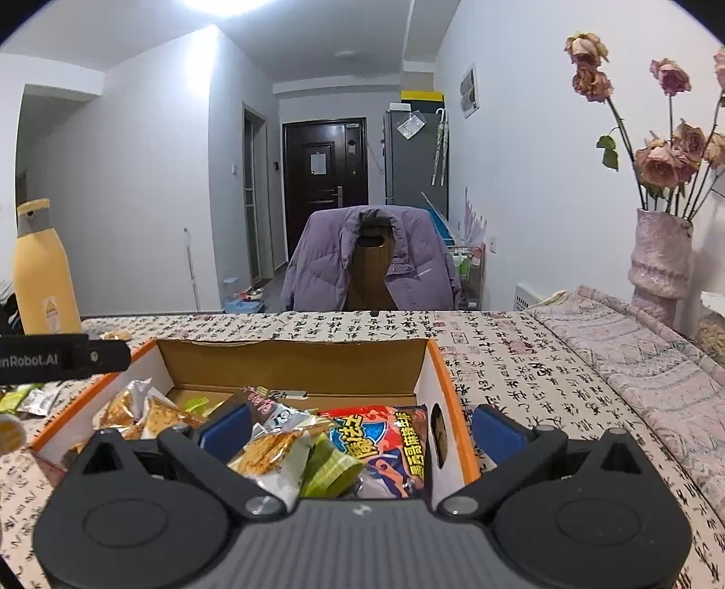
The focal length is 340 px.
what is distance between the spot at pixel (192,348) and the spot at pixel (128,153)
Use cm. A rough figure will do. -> My estimate is 307 centimeters.
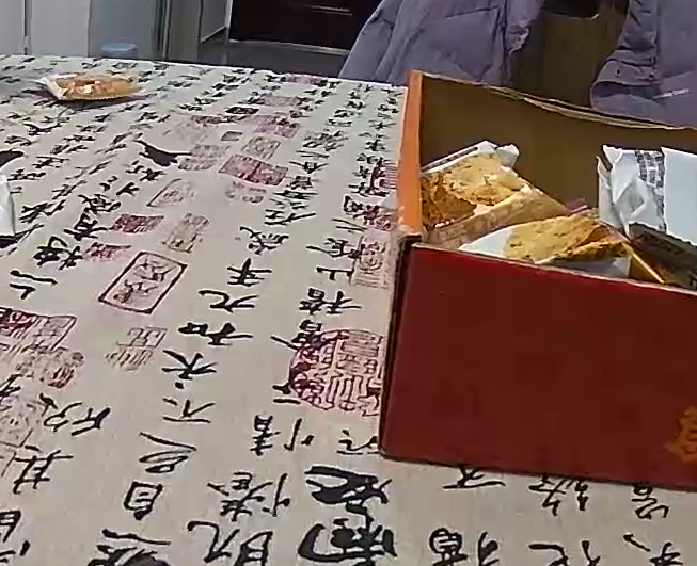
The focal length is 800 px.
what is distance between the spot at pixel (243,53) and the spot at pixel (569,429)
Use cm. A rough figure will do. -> My estimate is 434 centimeters.
